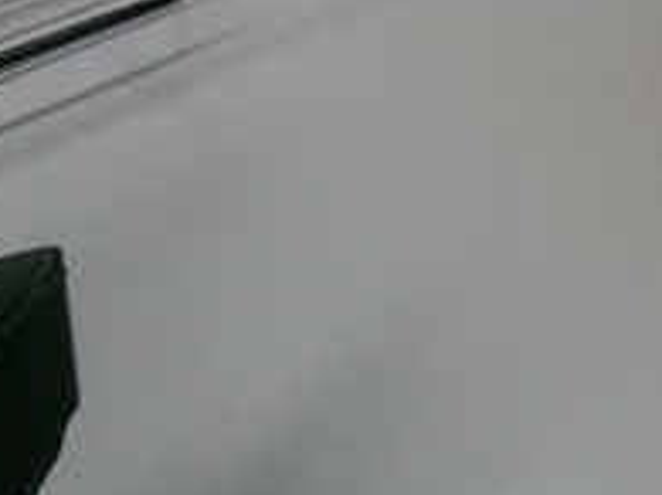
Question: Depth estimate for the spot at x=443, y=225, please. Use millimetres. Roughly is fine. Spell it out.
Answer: two hundred seven millimetres

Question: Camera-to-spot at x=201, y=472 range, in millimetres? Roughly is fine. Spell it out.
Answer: one hundred fifty-five millimetres

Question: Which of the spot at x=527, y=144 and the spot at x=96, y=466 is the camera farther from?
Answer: the spot at x=527, y=144

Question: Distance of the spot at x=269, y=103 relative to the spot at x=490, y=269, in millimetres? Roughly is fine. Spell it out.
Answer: eighty-seven millimetres

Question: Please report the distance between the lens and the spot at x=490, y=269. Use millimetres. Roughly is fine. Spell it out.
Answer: one hundred ninety-nine millimetres

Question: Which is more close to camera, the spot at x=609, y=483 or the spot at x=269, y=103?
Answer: the spot at x=609, y=483

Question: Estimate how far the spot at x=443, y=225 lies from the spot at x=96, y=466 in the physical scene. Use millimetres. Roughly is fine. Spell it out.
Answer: one hundred nine millimetres

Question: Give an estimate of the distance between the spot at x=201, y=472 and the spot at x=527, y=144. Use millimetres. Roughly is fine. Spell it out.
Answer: one hundred forty-three millimetres

